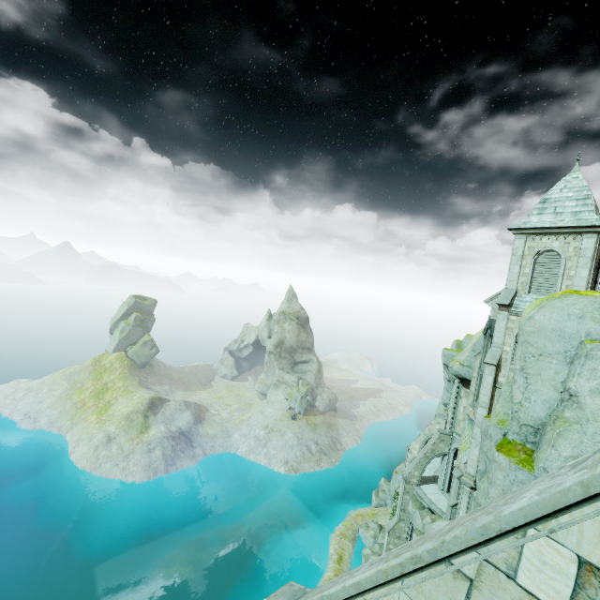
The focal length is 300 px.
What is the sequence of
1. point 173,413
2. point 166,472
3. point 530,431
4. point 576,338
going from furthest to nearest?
point 173,413 > point 166,472 > point 530,431 > point 576,338

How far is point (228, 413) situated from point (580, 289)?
67.1 m

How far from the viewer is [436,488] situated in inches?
1314

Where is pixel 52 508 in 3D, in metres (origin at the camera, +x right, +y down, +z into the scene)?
(-37.39, 31.57, 45.41)

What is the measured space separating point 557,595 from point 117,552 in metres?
55.8

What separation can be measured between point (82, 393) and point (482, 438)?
77724mm

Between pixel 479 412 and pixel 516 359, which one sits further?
pixel 479 412

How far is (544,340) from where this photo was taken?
7527 millimetres

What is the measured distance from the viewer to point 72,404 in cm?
6281

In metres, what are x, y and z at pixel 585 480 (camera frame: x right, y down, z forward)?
(2.83, 1.79, 2.98)

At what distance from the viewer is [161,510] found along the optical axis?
153 ft

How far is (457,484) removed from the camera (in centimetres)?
2598

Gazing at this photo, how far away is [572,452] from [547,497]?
4.62 m

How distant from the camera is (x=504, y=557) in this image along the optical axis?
11.5ft

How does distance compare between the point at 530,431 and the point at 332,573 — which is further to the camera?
the point at 332,573

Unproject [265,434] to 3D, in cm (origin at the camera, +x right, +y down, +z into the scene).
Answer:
(-703, 2763, 6162)

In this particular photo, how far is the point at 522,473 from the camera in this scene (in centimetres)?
699

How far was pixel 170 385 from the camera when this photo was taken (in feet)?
249

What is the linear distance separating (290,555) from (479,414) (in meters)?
34.1

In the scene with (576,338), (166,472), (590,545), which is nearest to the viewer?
(590,545)

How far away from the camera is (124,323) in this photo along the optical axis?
74.3 m

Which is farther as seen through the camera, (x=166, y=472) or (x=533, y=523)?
(x=166, y=472)

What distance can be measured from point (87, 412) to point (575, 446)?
75.8 meters
